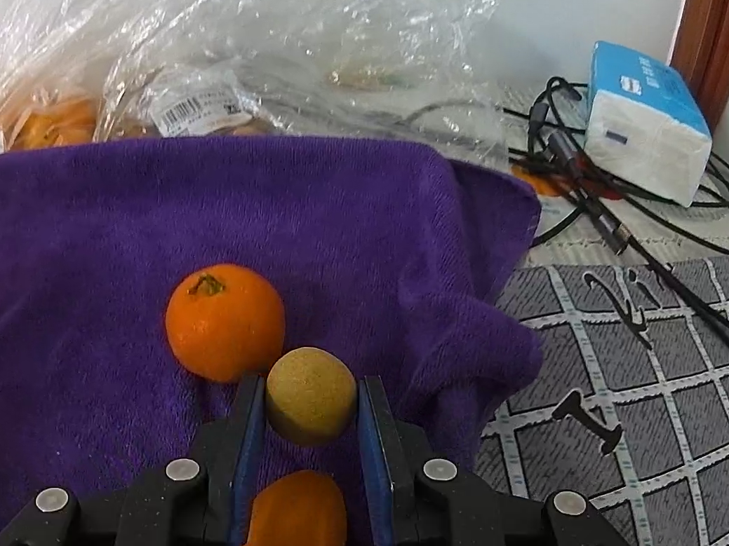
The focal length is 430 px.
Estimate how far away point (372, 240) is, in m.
0.188
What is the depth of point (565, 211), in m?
0.208
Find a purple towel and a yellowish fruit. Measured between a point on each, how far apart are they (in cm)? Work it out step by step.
Purple towel: pixel (47, 378), depth ≈ 15.6 cm
Yellowish fruit: pixel (311, 390), depth ≈ 11.0 cm
Gap across the image ≈ 11.3 cm
Depth gap = 15.6 - 11.0 = 4.6 cm
Straight-line distance = √(gap across the image² + depth gap²) = √(11.3² + 4.6²) = 12.2 cm
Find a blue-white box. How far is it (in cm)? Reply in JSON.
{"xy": [647, 128], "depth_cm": 19.2}
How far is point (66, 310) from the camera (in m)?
0.178
